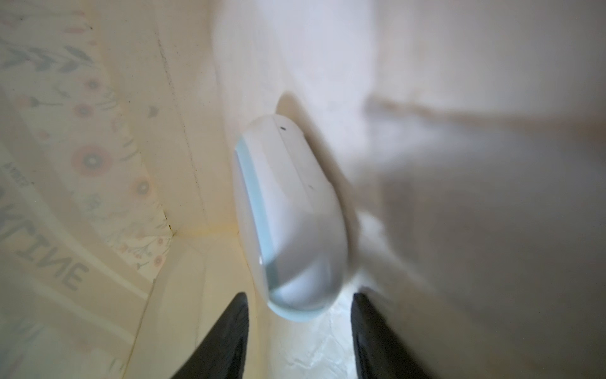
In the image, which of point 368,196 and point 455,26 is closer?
point 455,26

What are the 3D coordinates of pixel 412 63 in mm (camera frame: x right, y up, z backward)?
(25, 26, -48)

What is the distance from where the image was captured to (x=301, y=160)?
8.7 centimetres

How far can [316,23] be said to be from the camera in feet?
0.23

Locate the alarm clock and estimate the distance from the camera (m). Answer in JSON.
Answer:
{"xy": [291, 213], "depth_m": 0.078}

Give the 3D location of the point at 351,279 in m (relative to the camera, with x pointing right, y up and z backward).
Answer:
(0.025, -0.043, -0.105)

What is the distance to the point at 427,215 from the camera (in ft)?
0.18

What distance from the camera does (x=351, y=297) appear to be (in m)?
0.11

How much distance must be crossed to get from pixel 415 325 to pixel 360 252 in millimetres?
30

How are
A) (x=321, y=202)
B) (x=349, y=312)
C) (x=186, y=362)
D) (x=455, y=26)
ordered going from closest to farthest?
(x=455, y=26)
(x=186, y=362)
(x=321, y=202)
(x=349, y=312)

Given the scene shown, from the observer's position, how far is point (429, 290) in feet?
0.20

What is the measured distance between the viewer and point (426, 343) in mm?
64

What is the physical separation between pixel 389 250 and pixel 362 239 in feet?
0.05

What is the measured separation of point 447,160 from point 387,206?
0.99 inches

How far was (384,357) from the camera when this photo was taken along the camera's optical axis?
6.2cm

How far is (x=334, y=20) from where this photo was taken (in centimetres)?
6.1

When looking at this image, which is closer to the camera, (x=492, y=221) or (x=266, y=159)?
(x=492, y=221)

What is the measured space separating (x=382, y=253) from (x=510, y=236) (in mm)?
42
